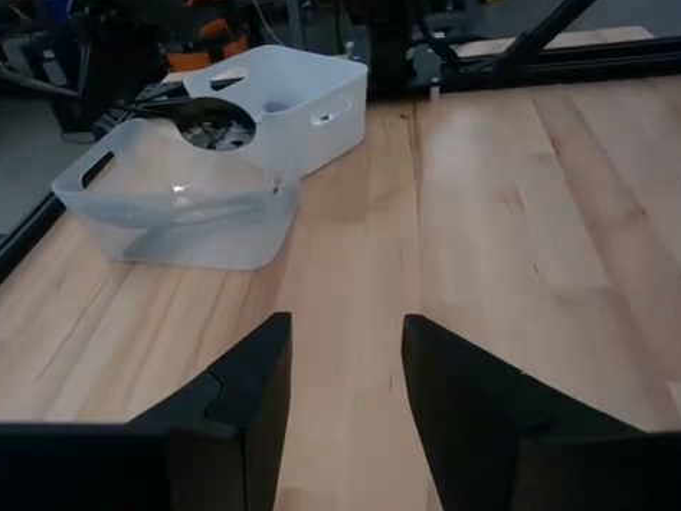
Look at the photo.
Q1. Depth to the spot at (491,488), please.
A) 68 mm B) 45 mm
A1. A

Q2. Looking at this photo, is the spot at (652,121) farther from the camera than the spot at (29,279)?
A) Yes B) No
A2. A

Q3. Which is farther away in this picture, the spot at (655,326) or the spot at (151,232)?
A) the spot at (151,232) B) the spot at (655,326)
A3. A

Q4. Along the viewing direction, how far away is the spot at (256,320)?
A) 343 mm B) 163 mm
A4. A

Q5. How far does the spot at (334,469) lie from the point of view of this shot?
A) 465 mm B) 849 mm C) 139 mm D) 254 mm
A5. D

